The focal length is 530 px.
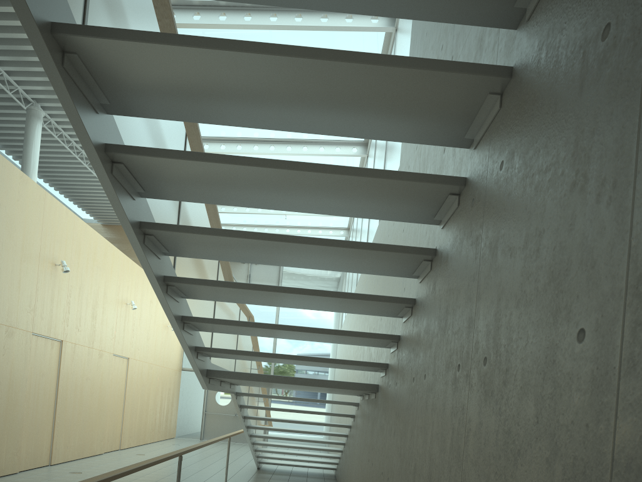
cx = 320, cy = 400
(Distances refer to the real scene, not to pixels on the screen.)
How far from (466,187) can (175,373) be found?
14.3 m

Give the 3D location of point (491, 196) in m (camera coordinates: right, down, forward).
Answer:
(0.59, -0.71, 1.85)

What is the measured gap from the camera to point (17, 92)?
7.36m

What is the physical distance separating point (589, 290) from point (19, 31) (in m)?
7.51

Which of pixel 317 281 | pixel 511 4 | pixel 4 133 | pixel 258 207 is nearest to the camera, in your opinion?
pixel 511 4

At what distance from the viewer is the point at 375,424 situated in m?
4.68

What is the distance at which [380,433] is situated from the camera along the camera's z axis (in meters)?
4.25

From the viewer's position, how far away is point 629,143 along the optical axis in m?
1.01

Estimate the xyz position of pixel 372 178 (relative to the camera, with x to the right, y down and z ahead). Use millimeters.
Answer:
(215, -932, 2238)

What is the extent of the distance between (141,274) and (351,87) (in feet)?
36.5

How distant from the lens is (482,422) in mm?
1738

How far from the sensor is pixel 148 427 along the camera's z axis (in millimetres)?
13555

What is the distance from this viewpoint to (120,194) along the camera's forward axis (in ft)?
7.92

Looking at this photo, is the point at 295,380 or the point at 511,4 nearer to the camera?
the point at 511,4

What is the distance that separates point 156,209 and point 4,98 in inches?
261

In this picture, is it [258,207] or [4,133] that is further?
[4,133]

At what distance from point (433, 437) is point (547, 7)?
5.16 feet

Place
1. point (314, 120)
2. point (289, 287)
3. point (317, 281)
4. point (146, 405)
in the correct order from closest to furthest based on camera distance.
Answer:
point (314, 120) < point (289, 287) < point (146, 405) < point (317, 281)

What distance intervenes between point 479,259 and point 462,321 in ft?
0.85

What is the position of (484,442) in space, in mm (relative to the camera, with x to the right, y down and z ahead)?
(522, 132, 1697)

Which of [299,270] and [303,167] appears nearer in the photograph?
[303,167]

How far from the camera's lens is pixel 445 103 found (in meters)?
1.92

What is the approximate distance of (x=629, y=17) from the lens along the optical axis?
105 centimetres
